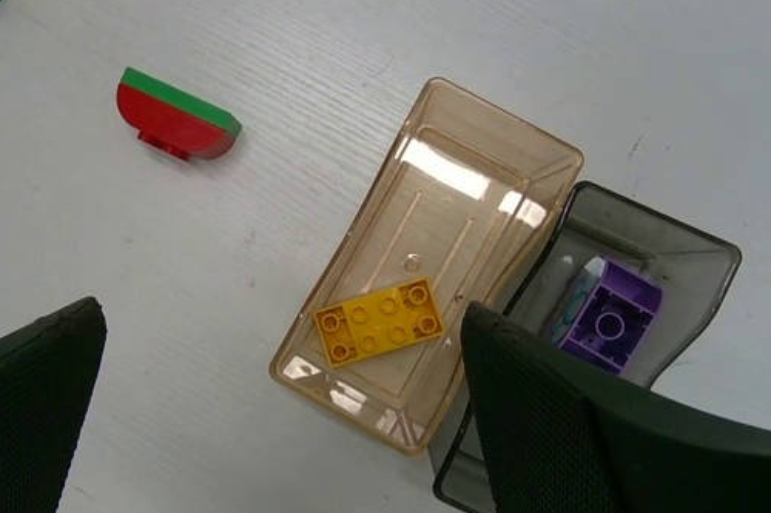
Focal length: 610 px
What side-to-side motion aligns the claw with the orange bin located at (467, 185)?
10 cm right
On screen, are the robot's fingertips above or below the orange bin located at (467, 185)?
below
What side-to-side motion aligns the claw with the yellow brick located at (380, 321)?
4 cm right
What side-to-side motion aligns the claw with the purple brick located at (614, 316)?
16 cm right
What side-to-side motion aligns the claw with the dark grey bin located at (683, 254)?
20 cm right
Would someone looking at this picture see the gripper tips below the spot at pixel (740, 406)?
no
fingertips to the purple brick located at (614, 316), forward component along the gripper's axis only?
8 cm
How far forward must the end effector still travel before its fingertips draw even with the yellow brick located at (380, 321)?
9 cm
